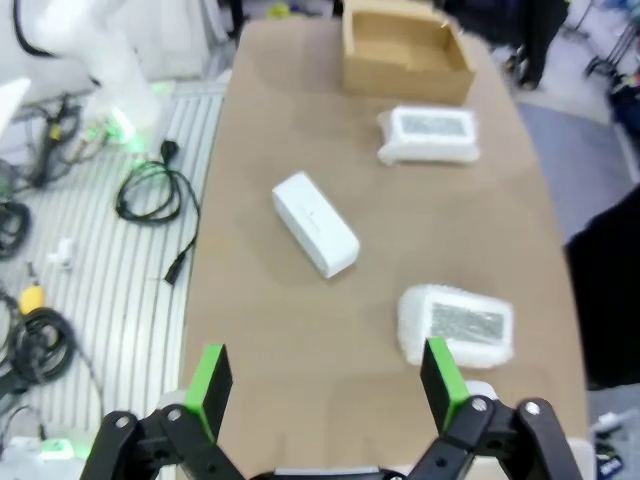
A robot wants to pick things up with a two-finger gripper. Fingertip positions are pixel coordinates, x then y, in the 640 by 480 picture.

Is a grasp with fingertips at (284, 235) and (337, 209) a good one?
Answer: Yes

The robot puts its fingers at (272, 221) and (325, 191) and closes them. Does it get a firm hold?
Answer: Yes

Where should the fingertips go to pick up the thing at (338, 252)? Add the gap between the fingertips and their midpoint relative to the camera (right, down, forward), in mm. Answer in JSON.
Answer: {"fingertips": [[285, 241], [339, 206]], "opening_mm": 89, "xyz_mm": [-10, -33, 483]}

